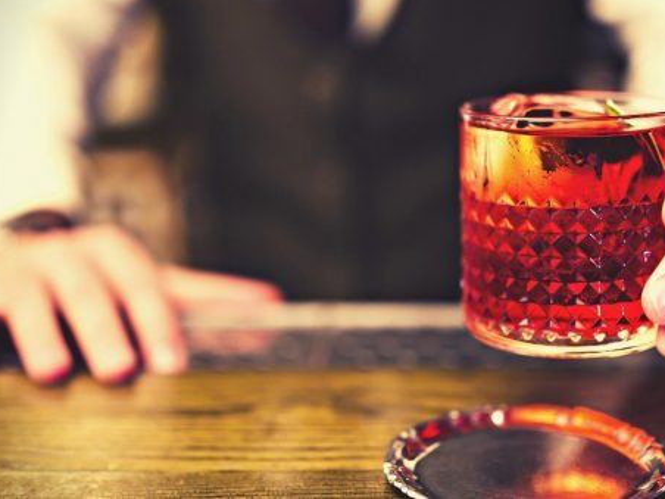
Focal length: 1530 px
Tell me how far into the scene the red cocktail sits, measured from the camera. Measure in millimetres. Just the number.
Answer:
549
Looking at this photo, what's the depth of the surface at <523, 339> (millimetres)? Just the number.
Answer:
560
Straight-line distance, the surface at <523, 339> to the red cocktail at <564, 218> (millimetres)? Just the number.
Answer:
48
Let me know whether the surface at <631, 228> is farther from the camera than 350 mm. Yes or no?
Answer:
yes
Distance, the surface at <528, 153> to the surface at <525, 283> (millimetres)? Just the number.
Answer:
48
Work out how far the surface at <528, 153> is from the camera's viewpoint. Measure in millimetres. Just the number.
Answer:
546
